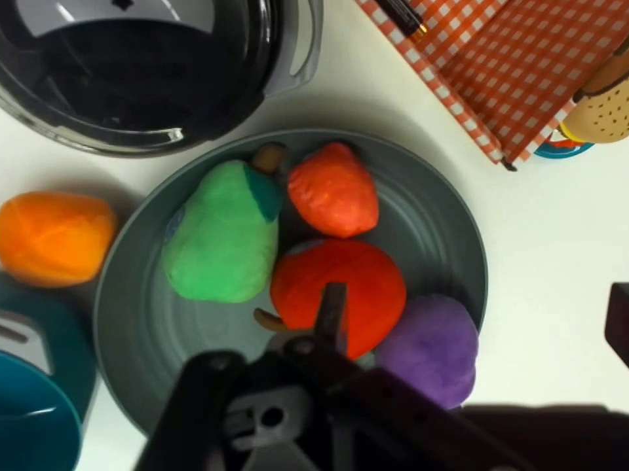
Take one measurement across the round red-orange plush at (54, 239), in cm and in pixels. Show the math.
True size ≈ 5.1 cm
Edge pixels: (54, 191), (54, 287)
Size in pixels = 287 − 191 = 96 px
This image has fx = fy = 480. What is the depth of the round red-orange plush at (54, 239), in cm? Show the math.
Distance from the camera = focal length × true size / size in pixels = 480 × 5.1 / 96 = 25.5 cm
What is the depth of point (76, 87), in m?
0.180
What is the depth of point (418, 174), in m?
0.306
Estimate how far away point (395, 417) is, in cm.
8.5
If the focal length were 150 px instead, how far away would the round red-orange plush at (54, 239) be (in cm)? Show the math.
Distance from the camera = focal length × true size / size in pixels = 150 × 5.1 / 96 = 8.0 cm
